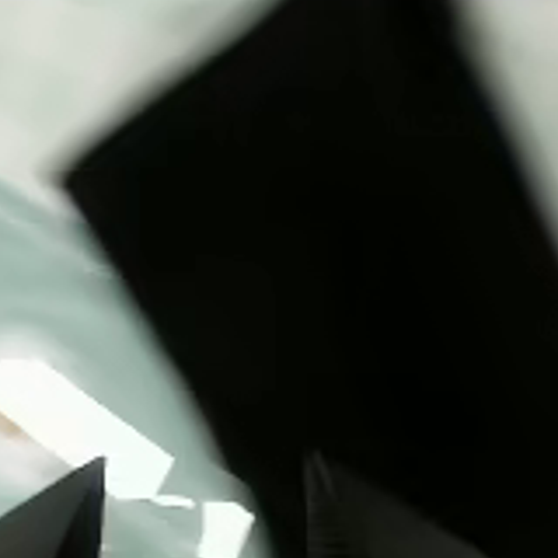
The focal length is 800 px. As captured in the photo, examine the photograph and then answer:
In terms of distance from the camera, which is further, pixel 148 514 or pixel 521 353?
pixel 148 514

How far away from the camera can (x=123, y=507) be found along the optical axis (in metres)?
0.48

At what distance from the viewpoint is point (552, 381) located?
1.087ft

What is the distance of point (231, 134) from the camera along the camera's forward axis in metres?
0.40

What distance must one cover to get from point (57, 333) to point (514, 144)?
303 mm

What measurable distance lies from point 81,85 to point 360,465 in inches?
10.63

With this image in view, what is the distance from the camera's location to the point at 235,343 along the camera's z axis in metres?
0.41

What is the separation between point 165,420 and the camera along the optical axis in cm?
45.8

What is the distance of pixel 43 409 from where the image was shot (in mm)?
518

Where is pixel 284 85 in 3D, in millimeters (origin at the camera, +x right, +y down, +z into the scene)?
(2, -91, 383)

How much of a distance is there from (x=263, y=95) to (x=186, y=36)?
2.45 inches

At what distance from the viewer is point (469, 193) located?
13.43 inches

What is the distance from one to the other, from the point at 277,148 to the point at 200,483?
19.4 cm

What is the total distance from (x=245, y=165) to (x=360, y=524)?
268mm

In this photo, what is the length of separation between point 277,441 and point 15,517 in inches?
10.40

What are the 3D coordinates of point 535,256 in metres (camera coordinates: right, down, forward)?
(0.101, -0.009, 0.330)

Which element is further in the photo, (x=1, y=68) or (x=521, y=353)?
(x=1, y=68)

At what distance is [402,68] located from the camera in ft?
1.15

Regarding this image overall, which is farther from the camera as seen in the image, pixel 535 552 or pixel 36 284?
pixel 36 284

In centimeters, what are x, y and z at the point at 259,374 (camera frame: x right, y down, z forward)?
(-1.0, 4.9, 40.4)

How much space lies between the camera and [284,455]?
0.40 m
